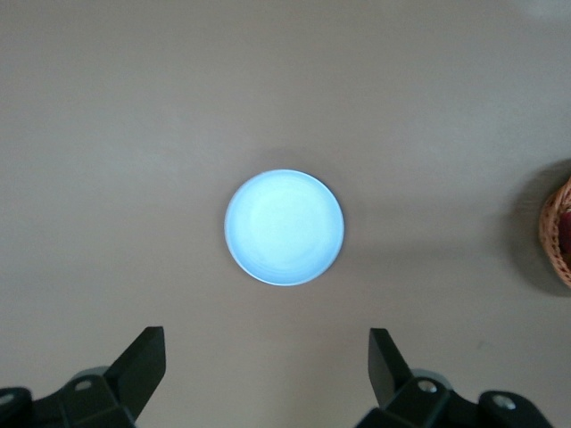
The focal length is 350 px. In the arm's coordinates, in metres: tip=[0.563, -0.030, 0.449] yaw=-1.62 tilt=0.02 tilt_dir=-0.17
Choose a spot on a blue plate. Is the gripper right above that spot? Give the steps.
Blue plate: pixel (284, 227)
Spot straight below the gripper: (282, 235)
Error right in the image ≈ 0.003 m
Error up in the image ≈ 0.013 m
Image right, in the arm's axes = (cos(yaw), sin(yaw)) = (cos(-1.62), sin(-1.62)) = (-0.049, -0.999)
Image up, in the arm's axes = (-sin(yaw), cos(yaw)) = (0.999, -0.049)
Move = error right × image right + error up × image up = 0.003 × (-0.049, -0.999) + 0.013 × (0.999, -0.049) = (0.013, -0.004) m
Target = tip + move = (0.563, -0.030) + (0.013, -0.004) = (0.576, -0.034) m
Distance to move = √(0.013² + (-0.004)²) = 0.014 m
Lined up (within 0.02 m)? 0.014 < 0.02, so yes
